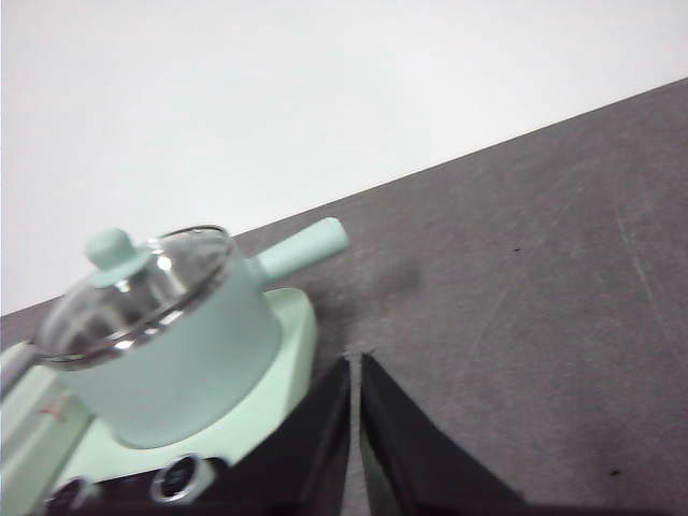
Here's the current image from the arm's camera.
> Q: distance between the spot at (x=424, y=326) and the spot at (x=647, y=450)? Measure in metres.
Around 0.197 metres.
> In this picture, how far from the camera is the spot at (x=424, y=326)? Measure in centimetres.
Its depth is about 43.4 centimetres.
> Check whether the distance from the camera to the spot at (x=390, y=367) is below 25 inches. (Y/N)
Y
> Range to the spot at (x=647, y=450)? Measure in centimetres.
The camera is 27.1 centimetres from the spot at (x=647, y=450).
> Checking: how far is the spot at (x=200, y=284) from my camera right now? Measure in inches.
About 12.8 inches.
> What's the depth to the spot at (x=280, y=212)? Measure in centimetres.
It's about 79.4 centimetres away.
